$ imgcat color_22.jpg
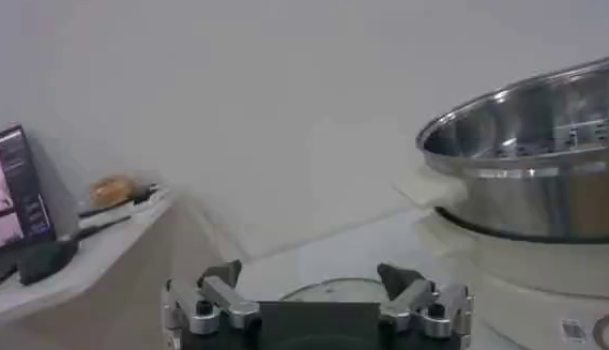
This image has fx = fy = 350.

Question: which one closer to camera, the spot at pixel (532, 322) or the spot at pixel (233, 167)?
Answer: The spot at pixel (532, 322).

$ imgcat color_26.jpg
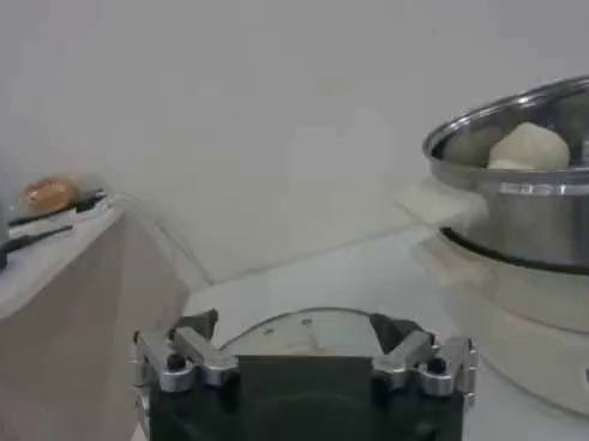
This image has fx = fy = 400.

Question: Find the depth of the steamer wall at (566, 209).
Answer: 255 mm.

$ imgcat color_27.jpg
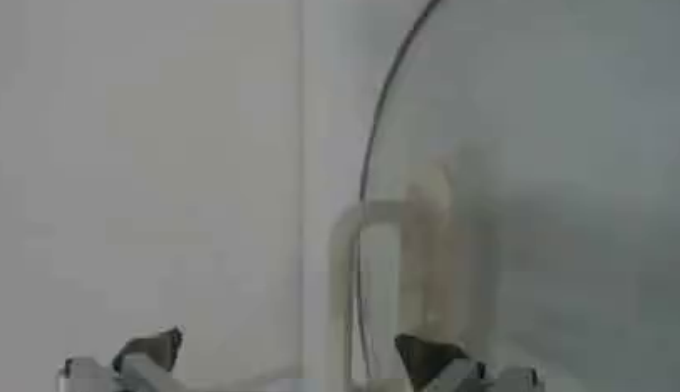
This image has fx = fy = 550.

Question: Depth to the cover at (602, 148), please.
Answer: 197 mm.

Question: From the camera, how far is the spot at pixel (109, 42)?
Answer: 480 mm.

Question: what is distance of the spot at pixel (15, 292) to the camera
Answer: 476 mm.

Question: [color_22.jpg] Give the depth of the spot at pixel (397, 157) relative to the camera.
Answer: 715 mm.

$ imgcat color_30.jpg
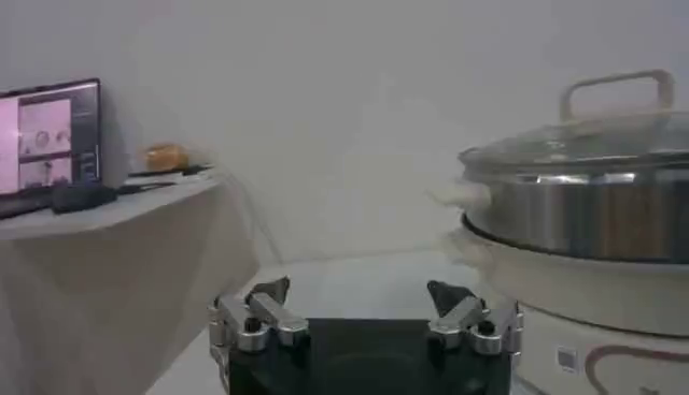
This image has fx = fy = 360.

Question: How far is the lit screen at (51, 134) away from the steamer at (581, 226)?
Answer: 983 mm.

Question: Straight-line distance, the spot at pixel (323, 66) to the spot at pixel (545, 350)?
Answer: 607 mm.

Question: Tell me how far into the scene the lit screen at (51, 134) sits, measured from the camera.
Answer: 776 mm.

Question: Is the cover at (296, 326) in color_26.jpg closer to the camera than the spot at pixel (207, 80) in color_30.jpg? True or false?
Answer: True.

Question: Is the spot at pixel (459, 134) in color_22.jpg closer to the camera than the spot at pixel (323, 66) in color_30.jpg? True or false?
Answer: True.

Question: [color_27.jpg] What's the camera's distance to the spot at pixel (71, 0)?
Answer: 467 mm.

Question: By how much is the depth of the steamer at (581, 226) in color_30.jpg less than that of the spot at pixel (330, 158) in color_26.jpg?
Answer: 428 mm.

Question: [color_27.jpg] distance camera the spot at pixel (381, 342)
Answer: 349 mm.

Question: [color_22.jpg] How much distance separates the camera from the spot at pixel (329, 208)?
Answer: 748 mm.

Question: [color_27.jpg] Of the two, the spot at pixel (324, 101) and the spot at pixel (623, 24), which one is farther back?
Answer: The spot at pixel (324, 101).

